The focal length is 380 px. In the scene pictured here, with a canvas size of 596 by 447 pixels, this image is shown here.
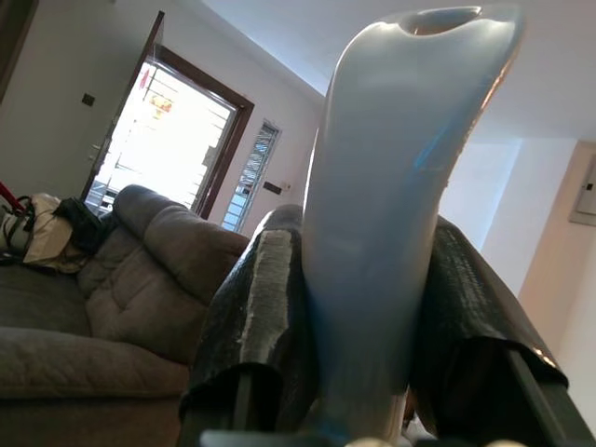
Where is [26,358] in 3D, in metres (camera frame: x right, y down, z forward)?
(-0.598, 0.303, 0.830)

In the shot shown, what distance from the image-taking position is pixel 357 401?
69 mm

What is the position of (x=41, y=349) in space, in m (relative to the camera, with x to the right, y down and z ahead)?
(-0.589, 0.297, 0.864)

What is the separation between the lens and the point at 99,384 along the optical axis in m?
0.863

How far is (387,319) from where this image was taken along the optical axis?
63mm

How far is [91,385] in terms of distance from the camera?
33.66 inches

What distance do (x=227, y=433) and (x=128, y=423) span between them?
1.018 meters

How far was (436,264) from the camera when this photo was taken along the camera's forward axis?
0.062 metres

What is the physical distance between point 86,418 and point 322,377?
3.342 ft

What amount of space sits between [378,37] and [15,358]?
103.7cm

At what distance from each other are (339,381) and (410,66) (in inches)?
2.24

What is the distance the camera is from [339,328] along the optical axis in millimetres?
65

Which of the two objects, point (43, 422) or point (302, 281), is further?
point (43, 422)

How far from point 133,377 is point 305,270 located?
100.4 centimetres

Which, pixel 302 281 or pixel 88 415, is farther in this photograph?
pixel 88 415

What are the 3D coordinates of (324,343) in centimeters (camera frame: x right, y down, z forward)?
(0.5, 2.2, 6.7)

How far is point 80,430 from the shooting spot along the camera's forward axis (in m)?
0.855

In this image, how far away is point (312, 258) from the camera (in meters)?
0.064

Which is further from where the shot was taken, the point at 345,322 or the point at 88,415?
the point at 88,415

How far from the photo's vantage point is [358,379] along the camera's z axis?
6.8 centimetres

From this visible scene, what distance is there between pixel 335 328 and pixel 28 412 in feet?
3.357
